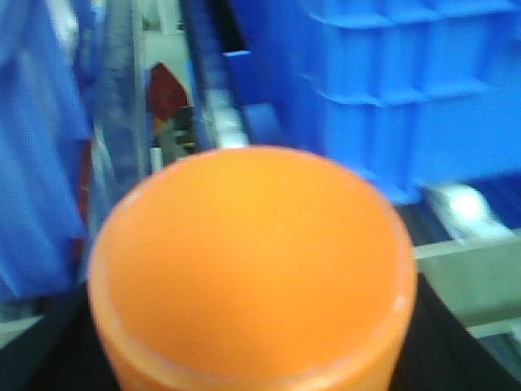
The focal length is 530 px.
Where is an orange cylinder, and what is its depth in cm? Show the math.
Position in the image: (251, 268)
Opposite edges: (88, 292), (415, 292)
Apparent span = 415 − 88 = 327 px
True span ≈ 4.7 cm
Depth = focal length × true span / apparent span = 530 × 4.7 / 327 = 7.6 cm
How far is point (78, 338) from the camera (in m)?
0.086
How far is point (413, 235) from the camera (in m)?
0.397
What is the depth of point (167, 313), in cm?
7.3
